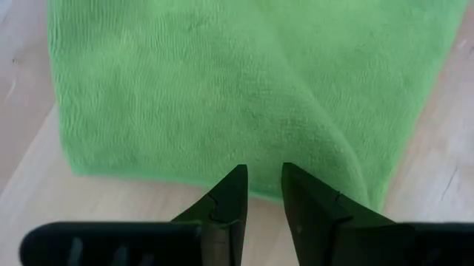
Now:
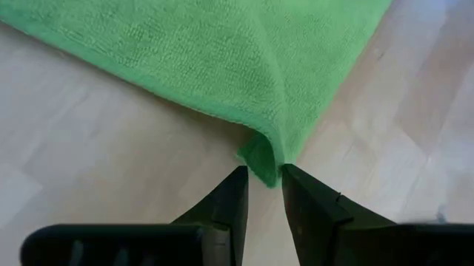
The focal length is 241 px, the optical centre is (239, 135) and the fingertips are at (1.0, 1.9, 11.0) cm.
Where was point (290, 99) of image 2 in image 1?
[355, 152]
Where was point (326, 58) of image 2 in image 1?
[392, 93]
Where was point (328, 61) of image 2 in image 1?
[395, 95]
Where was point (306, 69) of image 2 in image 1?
[368, 114]
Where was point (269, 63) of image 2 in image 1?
[321, 123]
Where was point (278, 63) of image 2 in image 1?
[333, 119]
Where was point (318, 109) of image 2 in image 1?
[393, 157]
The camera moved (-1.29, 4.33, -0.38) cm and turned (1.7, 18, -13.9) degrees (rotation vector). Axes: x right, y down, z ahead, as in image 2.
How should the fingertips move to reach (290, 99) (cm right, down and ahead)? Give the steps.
Match in image 1: (355, 152)
Lens distortion: small
Without the rotation = (355, 152) rotated by (-1.7, -18, 13.9) degrees = (265, 174)
Shift in y = 174 − 99 = 75 px
Pixels from centre = 174 − 135 = 39 px
Depth = (focal length × move down − pixels from centre × move ahead) / shift = (241 × 4.33 − 39 × (-0.38)) / 75 = (1043.53 − (-14.82)) / 75 = 1058.35 / 75 = 14.1 cm
Right of the camera = (x − centre x) × depth / focal length = (290 − 239) × 14.1 / 241 = 3.0 cm
Down from the camera = (y − centre y) × depth / focal length = (99 − 135) × 14.1 / 241 = -2.1 cm
Offset = (right, down, depth) − fingertips = (3.0, -2.1, 14.1) − (1.0, 1.9, 11.0) = (2.0, -4.0, 3.1) cm
Between the fingers? no
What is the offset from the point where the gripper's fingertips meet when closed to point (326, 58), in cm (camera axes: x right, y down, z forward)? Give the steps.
Match in image 1: (392, 93)
Lens distortion: small
Without the rotation = (392, 93) rotated by (-1.7, -18, 13.9) degrees = (305, 130)
Shift in y = 130 − 58 = 72 px
Pixels from centre = 130 − 135 = -5 px
Depth = (focal length × move down − pixels from centre × move ahead) / shift = (241 × 4.33 − (-5) × (-0.38)) / 72 = (1043.53 − 1.9) / 72 = 1041.63 / 72 = 14.5 cm
Right of the camera = (x − centre x) × depth / focal length = (326 − 239) × 14.5 / 241 = 5.2 cm
Down from the camera = (y − centre y) × depth / focal length = (58 − 135) × 14.5 / 241 = -4.6 cm
Offset = (right, down, depth) − fingertips = (5.2, -4.6, 14.5) − (1.0, 1.9, 11.0) = (4.2, -6.5, 3.5) cm
Between the fingers? no
